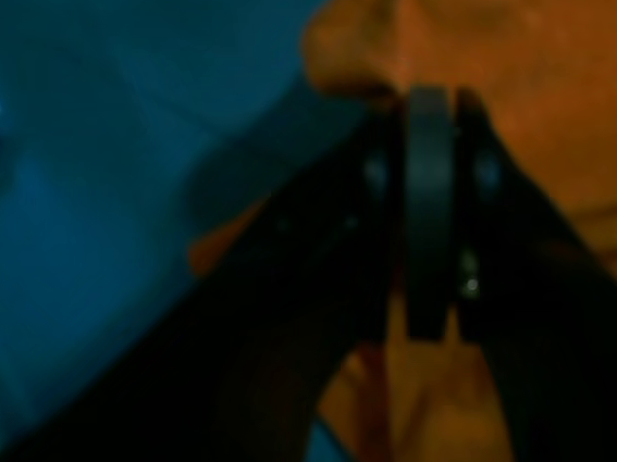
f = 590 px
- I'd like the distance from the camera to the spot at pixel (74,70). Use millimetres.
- 254 millimetres
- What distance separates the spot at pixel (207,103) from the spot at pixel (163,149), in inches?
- 1.1 inches
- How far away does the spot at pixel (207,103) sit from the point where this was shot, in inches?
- 9.0 inches
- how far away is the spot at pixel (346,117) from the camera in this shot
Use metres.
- 0.202 metres
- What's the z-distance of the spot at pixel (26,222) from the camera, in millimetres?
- 294 millimetres
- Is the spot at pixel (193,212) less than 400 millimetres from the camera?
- Yes
